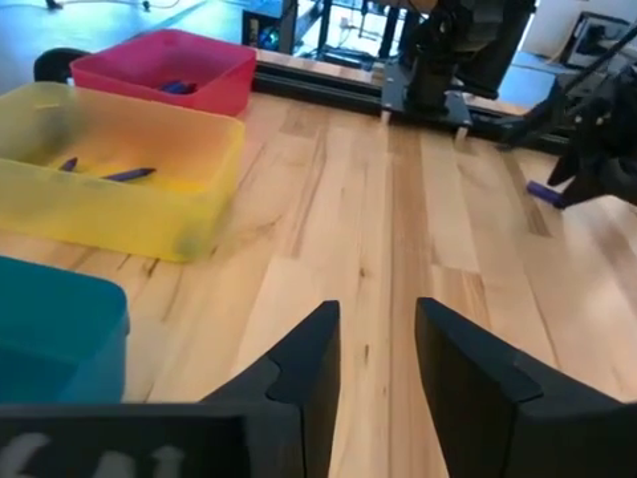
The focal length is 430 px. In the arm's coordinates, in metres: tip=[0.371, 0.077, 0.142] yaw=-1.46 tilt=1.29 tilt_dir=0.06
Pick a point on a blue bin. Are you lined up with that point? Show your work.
Blue bin: pixel (17, 324)
Where the gripper would land, going straight down: below the image
Gap right in the image: about -0.168 m
Gap up in the image: about 0.083 m
Image right, in the arm's axes = (cos(yaw), sin(yaw)) = (cos(-1.46), sin(-1.46)) = (0.111, -0.994)
Image up, in the arm's axes = (-sin(yaw), cos(yaw)) = (0.994, 0.111)
Move = gap right * image right + gap up * image up = -0.168 * (0.111, -0.994) + 0.083 * (0.994, 0.111) = (0.064, 0.176) m
Target = tip + move = (0.371, 0.077) + (0.064, 0.176) = (0.435, 0.253) m
Distance to move = sqrt(0.064^2 + 0.176^2) = 0.187 m
Lined up (within 0.02 m)? 0.187 >= 0.02, so no
